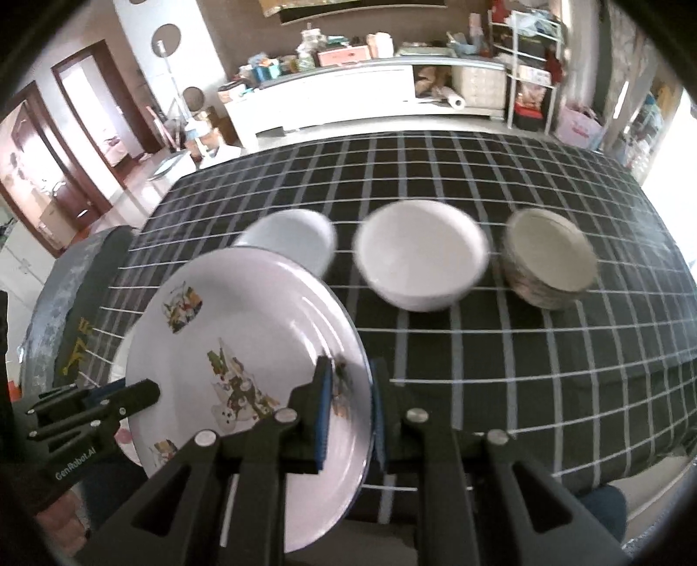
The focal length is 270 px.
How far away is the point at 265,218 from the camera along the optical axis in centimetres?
28.2

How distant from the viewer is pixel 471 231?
22.3cm

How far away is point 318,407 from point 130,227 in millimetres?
963

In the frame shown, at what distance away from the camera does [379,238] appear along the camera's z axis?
0.826 feet

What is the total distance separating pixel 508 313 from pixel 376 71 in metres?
1.54

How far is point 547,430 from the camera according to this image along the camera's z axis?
166mm

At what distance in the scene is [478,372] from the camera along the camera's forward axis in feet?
0.69

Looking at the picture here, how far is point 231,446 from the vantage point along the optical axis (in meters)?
0.07

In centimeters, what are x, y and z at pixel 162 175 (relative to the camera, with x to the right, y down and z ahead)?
(-119.6, -76.4, 127.1)

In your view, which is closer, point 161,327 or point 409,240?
point 161,327

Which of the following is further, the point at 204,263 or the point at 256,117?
the point at 256,117

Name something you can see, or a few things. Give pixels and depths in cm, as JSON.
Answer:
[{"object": "large white bowl", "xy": [421, 261], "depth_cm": 26.5}, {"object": "patterned bowl", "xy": [549, 261], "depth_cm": 20.2}, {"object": "small white bowl", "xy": [292, 244], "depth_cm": 29.1}]

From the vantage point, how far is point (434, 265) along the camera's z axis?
0.26 m

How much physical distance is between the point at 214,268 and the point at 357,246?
124mm

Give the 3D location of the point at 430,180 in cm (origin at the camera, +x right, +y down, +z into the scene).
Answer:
(11.7, -16.6, 35.2)

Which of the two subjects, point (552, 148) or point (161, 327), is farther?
point (552, 148)

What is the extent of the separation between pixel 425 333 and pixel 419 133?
1.326ft

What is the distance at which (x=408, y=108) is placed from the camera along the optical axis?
51.23 inches
